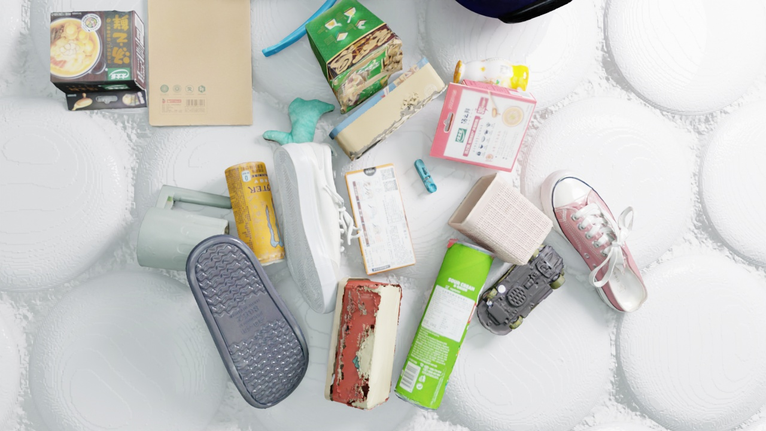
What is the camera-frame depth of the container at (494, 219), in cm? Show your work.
Opposite edges: (466, 194), (539, 247)
Actual size across the line of sight ≈ 12.9 cm
Apparent size = sqrt((539 - 466)^2 + (247 - 194)^2) = 90 px
Focal length ≈ 550 px
Distance from the camera = focal length * actual size / apparent size = 550 * 12.9 / 90 = 78.8 cm
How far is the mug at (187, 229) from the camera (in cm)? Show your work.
Opposite edges: (138, 230), (229, 230)
Actual size across the line of sight ≈ 12.5 cm
Apparent size = 229 - 138 = 91 px
Distance from the camera = focal length * actual size / apparent size = 550 * 12.5 / 91 = 75.5 cm
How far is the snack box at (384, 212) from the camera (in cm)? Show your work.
Opposite edges: (368, 167), (392, 270)
Actual size across the line of sight ≈ 15.5 cm
Apparent size = sqrt((392 - 368)^2 + (270 - 167)^2) = 106 px
Distance from the camera = focal length * actual size / apparent size = 550 * 15.5 / 106 = 80.4 cm
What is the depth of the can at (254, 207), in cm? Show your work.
Opposite edges: (243, 162), (266, 264)
Actual size across the line of sight ≈ 14.7 cm
Apparent size = sqrt((266 - 243)^2 + (264 - 162)^2) = 105 px
Distance from the camera = focal length * actual size / apparent size = 550 * 14.7 / 105 = 77.0 cm
